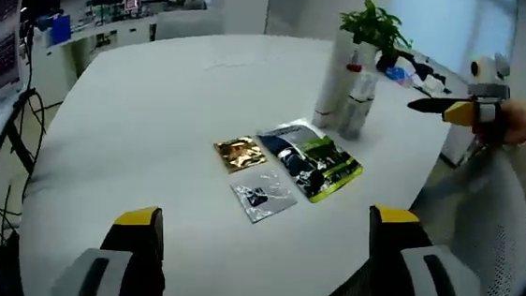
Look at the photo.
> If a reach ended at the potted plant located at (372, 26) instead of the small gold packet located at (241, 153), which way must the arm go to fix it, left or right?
Left.
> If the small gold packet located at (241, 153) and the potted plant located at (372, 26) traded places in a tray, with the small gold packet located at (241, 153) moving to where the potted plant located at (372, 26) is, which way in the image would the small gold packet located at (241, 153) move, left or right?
Right.
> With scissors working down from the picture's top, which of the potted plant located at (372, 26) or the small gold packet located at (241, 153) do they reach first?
The potted plant.
